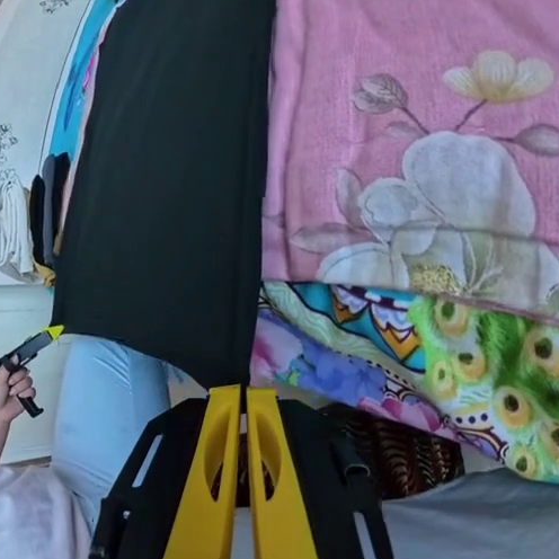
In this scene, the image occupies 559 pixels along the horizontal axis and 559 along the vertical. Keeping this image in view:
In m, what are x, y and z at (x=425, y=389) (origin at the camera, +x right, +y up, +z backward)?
(0.080, -0.053, -0.154)

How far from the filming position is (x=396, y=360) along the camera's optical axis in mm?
160

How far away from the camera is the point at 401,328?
0.508ft

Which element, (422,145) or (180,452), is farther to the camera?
(422,145)

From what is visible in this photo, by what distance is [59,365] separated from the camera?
1290 millimetres

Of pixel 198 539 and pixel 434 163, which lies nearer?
pixel 198 539

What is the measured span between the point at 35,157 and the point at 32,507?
1418 millimetres

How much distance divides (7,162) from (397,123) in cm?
151.8

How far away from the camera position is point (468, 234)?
0.127m

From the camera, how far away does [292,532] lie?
5.3cm

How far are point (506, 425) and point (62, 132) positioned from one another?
1.493 m

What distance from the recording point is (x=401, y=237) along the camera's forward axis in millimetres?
148

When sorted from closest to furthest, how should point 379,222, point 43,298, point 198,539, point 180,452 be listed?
point 198,539 < point 180,452 < point 379,222 < point 43,298

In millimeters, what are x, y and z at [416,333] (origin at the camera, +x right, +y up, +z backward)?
(68, -23, -150)

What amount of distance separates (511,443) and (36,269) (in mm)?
1078

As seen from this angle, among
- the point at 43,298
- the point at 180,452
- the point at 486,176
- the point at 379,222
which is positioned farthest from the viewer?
the point at 43,298

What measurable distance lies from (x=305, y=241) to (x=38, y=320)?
155.4 centimetres

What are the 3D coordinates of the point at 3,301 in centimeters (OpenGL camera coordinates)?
(-121.3, 0.4, -110.2)

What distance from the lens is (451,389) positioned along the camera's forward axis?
5.69 inches

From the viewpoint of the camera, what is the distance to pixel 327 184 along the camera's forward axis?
172mm

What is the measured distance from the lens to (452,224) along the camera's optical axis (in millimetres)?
131

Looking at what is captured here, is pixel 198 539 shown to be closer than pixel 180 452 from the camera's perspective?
Yes

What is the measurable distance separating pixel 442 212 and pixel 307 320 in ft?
0.325
